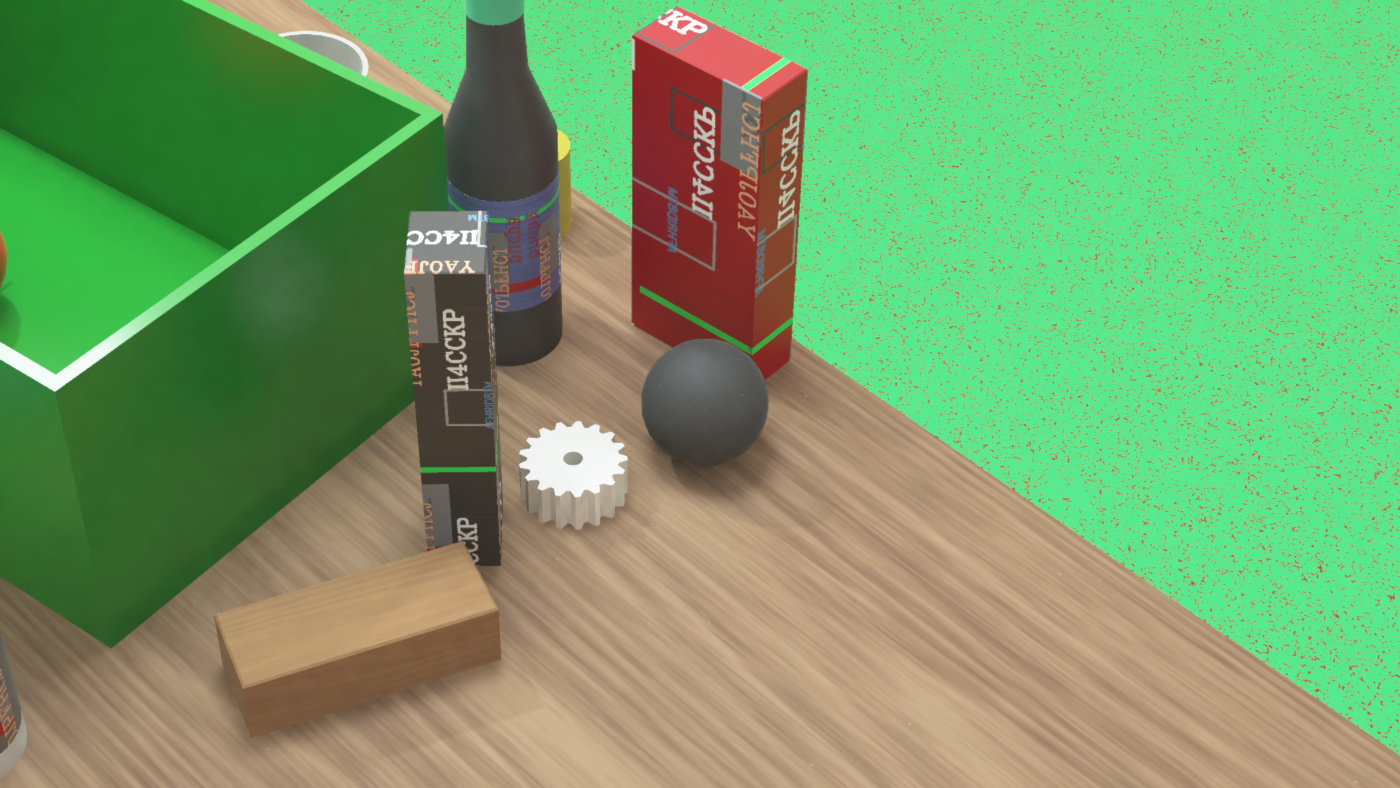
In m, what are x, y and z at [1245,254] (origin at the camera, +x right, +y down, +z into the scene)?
(0.601, -0.154, 2.657)

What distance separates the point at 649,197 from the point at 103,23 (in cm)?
32.6

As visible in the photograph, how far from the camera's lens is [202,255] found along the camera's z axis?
1388mm

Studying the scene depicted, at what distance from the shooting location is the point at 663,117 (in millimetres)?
1240

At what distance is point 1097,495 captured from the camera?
237.5 centimetres

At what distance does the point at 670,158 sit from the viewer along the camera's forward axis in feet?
4.115

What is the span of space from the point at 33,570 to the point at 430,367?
229mm

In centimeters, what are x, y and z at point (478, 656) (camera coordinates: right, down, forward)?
(-10.7, 12.6, 116.2)

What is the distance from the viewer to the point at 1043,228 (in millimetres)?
2683

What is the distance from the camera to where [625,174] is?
8.990 ft

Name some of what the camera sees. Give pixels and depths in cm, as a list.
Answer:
- gear [573, 475]: 123.2 cm
- box [715, 187]: 124.2 cm

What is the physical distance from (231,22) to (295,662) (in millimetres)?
358

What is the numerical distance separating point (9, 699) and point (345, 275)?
26.3cm

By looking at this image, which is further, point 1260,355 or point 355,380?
point 1260,355

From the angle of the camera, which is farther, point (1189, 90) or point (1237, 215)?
point (1189, 90)

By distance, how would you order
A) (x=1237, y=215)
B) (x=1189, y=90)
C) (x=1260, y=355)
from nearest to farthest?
(x=1260, y=355) < (x=1237, y=215) < (x=1189, y=90)

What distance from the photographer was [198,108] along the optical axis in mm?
1330

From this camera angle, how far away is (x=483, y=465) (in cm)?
116.8
